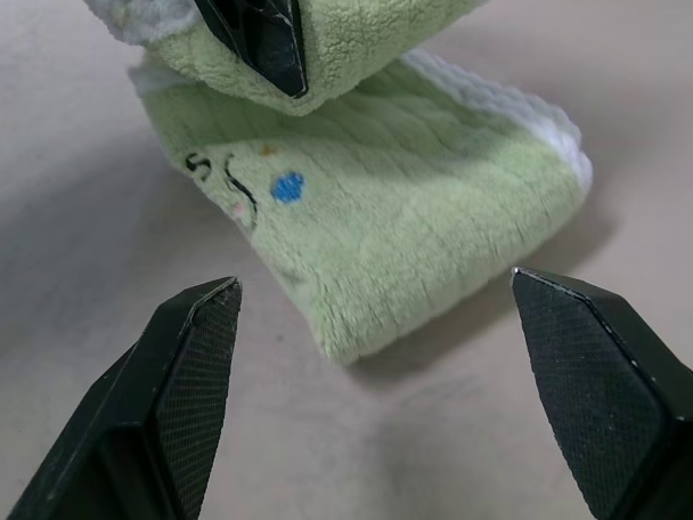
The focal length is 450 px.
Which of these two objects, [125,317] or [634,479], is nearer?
[634,479]

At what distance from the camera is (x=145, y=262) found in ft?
0.604

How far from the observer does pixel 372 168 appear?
16.7 cm

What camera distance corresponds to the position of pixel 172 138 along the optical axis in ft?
0.598

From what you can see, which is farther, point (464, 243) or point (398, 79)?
point (398, 79)

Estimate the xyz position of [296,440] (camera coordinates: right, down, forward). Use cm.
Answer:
(-1.5, 5.6, 13.8)

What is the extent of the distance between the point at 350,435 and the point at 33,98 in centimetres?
27.3

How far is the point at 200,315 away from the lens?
75 millimetres

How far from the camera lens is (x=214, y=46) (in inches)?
5.71

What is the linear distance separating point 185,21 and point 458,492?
16.8 centimetres

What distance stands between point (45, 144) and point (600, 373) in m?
0.276

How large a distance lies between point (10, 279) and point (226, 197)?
4.24 inches

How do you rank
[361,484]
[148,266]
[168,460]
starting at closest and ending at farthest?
1. [168,460]
2. [361,484]
3. [148,266]

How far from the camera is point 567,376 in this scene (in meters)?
0.080

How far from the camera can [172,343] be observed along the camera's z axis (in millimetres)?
68

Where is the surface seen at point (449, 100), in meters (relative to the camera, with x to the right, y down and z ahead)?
(0.043, -0.066, 0.187)

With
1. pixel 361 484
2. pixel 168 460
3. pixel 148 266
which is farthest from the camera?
pixel 148 266

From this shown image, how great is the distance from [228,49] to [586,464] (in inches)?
5.66

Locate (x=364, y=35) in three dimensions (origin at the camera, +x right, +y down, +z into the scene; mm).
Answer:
(5, -70, 139)

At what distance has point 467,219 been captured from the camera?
5.75 inches

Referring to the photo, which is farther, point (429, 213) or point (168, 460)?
point (429, 213)

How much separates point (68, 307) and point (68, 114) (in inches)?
5.35

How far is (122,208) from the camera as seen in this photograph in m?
0.203
